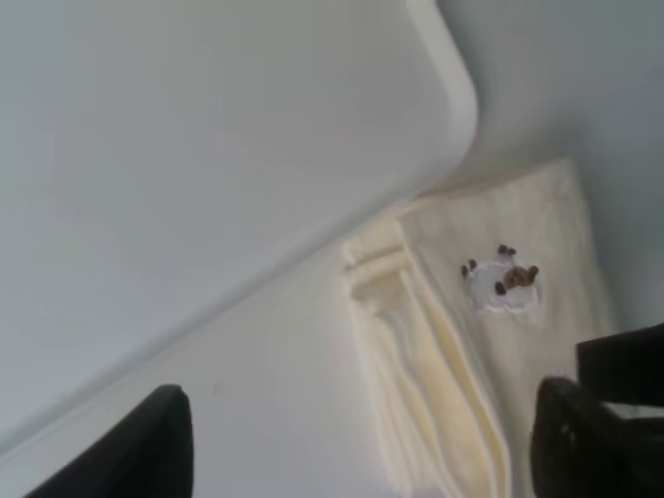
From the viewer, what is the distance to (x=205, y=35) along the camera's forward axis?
0.279 m

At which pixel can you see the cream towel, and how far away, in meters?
(498, 342), 0.335 meters

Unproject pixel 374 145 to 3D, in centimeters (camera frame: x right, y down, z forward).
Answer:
(2.1, -5.0, 31.0)

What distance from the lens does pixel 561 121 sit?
0.353 meters

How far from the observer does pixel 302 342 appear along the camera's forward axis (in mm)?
300

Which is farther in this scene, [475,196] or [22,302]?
[475,196]

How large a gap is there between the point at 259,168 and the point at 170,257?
5.7cm

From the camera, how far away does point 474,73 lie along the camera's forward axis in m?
0.332

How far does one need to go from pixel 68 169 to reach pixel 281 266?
100mm

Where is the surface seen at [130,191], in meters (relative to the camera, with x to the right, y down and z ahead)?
(-0.086, -0.024, 0.270)

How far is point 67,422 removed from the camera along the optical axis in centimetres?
26.5

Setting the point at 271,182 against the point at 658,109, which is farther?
the point at 658,109

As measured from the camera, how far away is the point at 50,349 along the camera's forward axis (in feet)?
0.855

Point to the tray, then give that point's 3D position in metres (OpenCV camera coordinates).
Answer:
[209, 136], at (-0.054, -0.049, 0.281)

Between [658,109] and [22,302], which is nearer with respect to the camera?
[22,302]

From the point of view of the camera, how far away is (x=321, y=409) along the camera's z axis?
0.306 metres

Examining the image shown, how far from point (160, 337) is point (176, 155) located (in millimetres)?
80

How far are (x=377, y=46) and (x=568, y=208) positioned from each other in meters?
0.137

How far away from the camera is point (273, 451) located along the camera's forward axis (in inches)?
11.76
